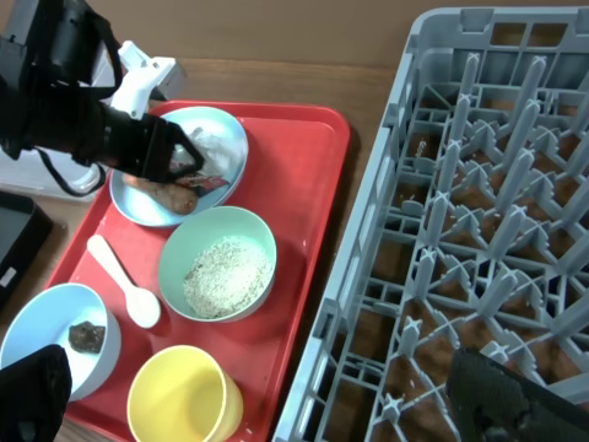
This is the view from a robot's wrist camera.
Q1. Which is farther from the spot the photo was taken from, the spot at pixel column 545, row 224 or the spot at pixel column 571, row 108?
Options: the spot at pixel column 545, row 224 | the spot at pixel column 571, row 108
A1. the spot at pixel column 571, row 108

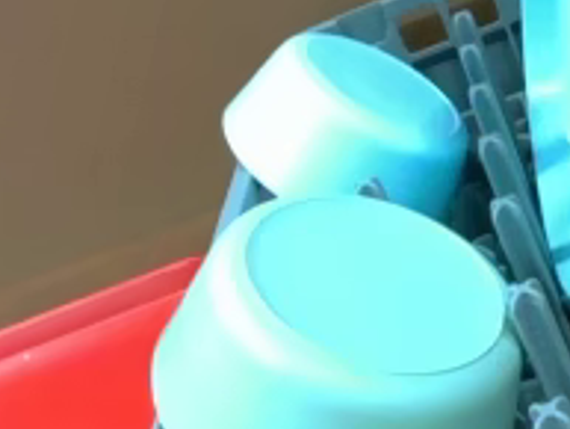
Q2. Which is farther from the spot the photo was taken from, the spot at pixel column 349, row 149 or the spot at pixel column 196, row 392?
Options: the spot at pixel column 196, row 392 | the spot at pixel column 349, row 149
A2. the spot at pixel column 349, row 149

